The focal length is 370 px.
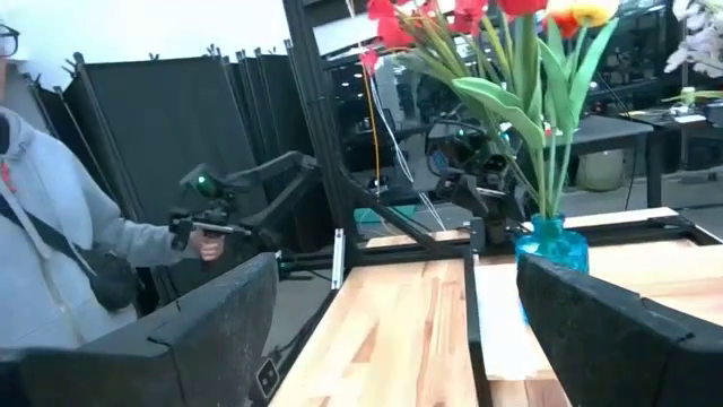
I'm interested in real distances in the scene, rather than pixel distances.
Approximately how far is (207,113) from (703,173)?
13.397ft

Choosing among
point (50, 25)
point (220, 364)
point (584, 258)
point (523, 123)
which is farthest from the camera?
point (50, 25)

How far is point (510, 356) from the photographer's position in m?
0.33

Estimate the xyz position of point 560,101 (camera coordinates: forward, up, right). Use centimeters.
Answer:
(33.3, 9.4, 17.6)

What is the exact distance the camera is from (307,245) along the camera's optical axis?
3.19m

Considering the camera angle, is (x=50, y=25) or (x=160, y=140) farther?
(x=50, y=25)

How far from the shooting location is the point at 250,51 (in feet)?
9.54

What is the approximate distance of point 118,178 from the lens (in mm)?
2088

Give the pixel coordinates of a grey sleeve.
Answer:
(145, 242)

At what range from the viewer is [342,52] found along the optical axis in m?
3.64

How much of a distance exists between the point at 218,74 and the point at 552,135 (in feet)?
8.85

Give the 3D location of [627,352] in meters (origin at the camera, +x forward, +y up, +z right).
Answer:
(0.067, -0.028, 0.048)

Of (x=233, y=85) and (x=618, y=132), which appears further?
(x=233, y=85)

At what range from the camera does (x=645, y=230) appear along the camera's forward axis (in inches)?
30.41

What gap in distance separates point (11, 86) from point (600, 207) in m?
4.65

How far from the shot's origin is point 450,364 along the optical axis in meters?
0.54

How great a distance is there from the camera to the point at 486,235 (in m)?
0.86

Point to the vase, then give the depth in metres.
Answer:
[555,243], 0.332 metres

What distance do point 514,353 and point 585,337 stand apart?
0.29 m
